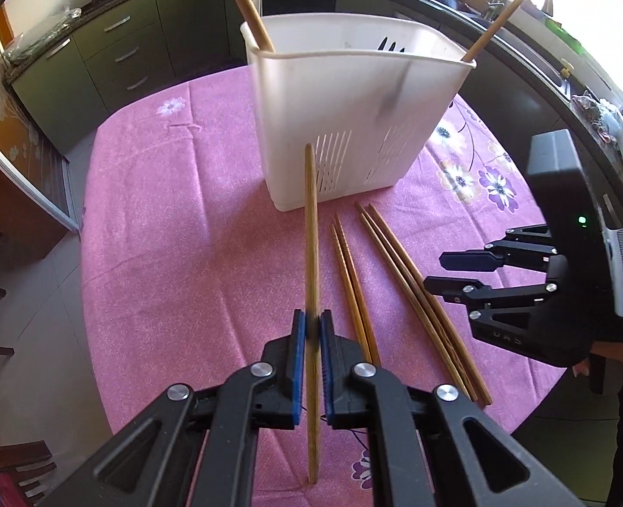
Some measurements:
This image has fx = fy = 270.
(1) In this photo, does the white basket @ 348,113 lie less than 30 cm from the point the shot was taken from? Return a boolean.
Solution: true
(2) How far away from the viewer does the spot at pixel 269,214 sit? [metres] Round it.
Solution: 0.24 m
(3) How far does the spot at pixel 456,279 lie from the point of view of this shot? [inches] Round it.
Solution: 7 in
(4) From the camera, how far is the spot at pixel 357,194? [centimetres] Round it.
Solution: 25 cm
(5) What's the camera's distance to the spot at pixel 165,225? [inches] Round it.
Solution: 9 in
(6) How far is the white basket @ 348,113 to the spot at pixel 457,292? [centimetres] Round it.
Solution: 15 cm
